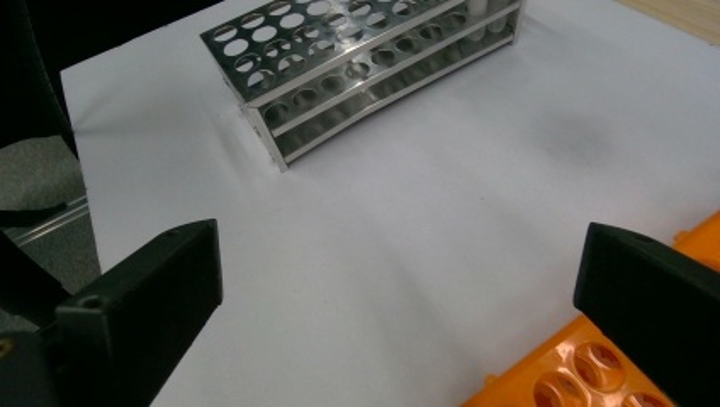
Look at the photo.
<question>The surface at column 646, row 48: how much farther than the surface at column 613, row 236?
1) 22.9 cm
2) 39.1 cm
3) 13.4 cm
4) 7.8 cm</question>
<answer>1</answer>
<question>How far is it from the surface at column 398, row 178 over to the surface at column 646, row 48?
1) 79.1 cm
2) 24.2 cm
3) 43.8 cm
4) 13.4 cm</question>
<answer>2</answer>
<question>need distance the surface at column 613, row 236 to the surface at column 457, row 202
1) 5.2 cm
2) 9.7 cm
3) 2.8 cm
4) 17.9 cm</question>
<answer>4</answer>
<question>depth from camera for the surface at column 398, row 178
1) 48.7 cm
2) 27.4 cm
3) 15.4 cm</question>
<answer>2</answer>
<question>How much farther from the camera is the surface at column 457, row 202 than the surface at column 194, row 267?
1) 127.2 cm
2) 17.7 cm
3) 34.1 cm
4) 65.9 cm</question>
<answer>2</answer>
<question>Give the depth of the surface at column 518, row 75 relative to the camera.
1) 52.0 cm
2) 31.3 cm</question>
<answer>2</answer>
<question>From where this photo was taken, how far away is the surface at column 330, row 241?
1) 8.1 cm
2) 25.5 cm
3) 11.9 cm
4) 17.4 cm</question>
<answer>2</answer>
